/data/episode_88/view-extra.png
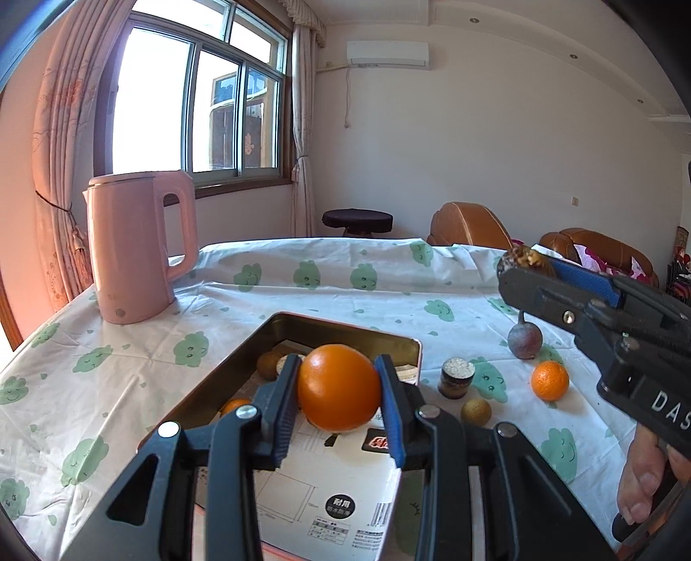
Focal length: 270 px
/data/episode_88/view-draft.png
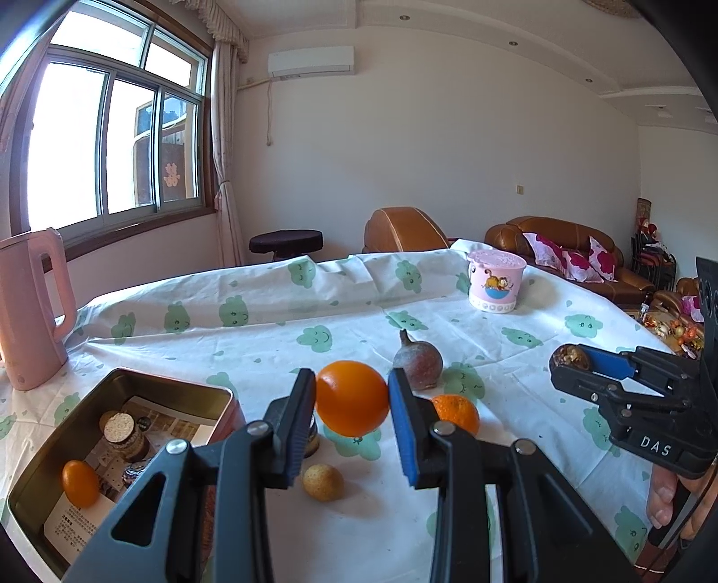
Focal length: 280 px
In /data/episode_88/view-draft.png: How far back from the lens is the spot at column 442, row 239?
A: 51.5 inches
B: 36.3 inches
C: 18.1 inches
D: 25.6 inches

A: 51.5 inches

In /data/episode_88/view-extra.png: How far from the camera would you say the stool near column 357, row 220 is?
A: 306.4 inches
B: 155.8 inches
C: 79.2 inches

C: 79.2 inches

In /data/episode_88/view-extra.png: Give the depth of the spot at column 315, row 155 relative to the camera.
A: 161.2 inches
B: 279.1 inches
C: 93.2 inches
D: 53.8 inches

C: 93.2 inches

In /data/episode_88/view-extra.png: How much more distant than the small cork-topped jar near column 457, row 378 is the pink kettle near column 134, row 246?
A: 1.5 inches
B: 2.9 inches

B: 2.9 inches

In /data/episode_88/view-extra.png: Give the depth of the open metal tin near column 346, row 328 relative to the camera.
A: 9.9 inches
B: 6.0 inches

A: 9.9 inches

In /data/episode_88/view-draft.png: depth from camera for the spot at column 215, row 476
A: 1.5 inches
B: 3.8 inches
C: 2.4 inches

C: 2.4 inches

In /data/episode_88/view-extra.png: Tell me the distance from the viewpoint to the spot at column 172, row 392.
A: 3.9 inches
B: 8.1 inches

B: 8.1 inches

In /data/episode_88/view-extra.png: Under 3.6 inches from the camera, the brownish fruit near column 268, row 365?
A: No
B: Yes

A: No

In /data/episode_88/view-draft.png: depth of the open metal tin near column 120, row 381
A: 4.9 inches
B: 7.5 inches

B: 7.5 inches

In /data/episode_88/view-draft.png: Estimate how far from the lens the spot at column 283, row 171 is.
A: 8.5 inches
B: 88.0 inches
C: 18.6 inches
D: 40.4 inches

B: 88.0 inches

